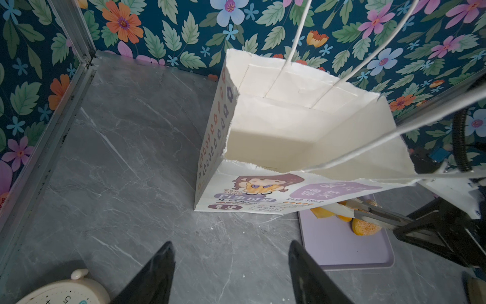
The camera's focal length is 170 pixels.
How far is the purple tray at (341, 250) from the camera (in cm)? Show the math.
Physical size ≈ 11.8 cm
Edges: (338, 269), (350, 222)
Size in pixels = sqrt((350 - 338)^2 + (269 - 222)^2) = 49 px
Distance from the camera = focal length * physical size / size in pixels = 170 * 11.8 / 49 = 40.9 cm
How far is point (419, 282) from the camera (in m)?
0.440
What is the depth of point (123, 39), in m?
0.452
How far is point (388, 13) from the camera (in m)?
0.419
